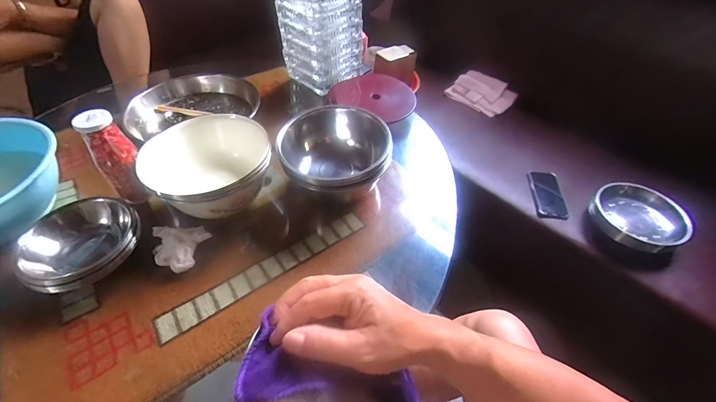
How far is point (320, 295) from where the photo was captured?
284 millimetres

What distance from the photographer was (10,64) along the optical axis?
2.977 ft

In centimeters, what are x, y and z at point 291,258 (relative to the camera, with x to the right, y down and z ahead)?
(-10.7, 9.2, 53.5)

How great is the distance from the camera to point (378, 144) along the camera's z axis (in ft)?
1.899

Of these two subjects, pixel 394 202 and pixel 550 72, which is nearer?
pixel 394 202

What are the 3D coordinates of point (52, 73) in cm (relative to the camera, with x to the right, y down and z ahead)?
(-89.4, -37.4, 97.1)

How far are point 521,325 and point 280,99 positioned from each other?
76.7 cm

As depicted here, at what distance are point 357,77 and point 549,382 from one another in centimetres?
81.8

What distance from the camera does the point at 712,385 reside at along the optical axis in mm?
691

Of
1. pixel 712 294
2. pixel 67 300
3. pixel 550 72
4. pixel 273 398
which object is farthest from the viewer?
pixel 550 72

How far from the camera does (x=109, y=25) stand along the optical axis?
0.920 meters

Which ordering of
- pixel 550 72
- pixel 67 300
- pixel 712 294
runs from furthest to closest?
pixel 550 72, pixel 712 294, pixel 67 300

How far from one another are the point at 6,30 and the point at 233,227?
0.903 metres

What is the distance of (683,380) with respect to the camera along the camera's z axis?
0.731m

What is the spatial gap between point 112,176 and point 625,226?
107.0cm

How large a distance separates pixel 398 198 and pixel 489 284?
1.855 feet

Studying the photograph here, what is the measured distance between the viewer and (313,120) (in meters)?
0.570

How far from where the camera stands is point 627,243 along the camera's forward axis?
28.99 inches

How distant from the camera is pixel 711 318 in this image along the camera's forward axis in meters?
0.712

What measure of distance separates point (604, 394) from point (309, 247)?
41.1 cm

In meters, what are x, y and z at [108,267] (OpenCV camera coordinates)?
(-0.372, 0.099, 0.494)

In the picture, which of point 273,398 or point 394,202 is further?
point 394,202

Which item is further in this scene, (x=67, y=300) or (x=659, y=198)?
(x=659, y=198)
